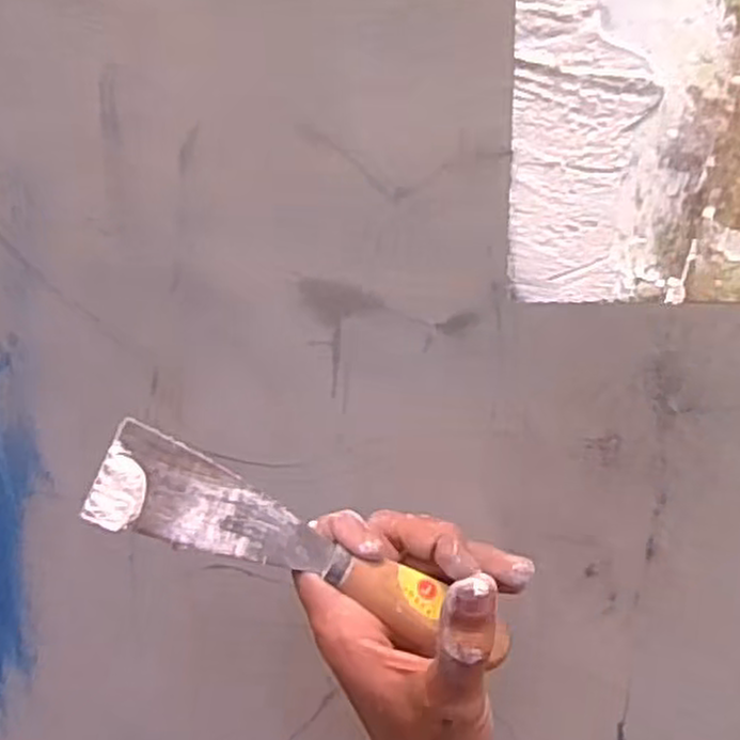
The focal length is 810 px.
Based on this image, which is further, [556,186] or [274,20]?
[274,20]

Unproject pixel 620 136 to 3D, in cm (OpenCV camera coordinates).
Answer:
(6.7, -6.1, 22.3)

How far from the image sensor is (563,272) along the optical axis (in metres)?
0.23

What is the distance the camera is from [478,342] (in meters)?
0.35

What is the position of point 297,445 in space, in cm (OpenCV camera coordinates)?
(-3.3, 3.6, 36.9)

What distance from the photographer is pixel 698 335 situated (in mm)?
332

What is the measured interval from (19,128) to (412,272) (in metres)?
0.18

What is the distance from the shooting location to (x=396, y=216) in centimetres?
34.3

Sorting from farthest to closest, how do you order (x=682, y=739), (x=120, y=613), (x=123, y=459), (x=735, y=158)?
(x=120, y=613), (x=682, y=739), (x=123, y=459), (x=735, y=158)

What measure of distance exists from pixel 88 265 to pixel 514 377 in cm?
19.6

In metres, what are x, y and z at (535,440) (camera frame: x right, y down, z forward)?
(0.074, 0.032, 0.356)

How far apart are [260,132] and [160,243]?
66 mm

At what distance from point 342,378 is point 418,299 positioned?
1.91 inches

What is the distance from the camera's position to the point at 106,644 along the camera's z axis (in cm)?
42.2

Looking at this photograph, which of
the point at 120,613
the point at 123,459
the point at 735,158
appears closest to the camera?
the point at 735,158

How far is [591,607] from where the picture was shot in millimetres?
366

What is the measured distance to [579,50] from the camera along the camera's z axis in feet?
0.73

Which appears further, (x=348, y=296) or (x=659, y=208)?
(x=348, y=296)

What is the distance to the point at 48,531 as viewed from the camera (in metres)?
0.41

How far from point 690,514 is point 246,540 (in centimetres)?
19.6

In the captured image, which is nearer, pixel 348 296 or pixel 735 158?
pixel 735 158

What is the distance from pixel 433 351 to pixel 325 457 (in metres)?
0.07

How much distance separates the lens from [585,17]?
222 millimetres
